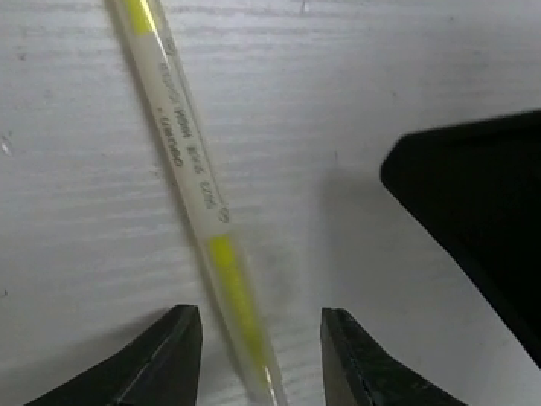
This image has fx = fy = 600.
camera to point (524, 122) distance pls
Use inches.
4.5 in
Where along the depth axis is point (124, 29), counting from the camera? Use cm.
14.1 cm
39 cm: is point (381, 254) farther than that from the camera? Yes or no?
No
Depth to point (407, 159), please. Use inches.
5.3 in
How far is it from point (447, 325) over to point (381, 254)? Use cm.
3.5 cm
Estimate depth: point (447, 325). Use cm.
18.3 cm
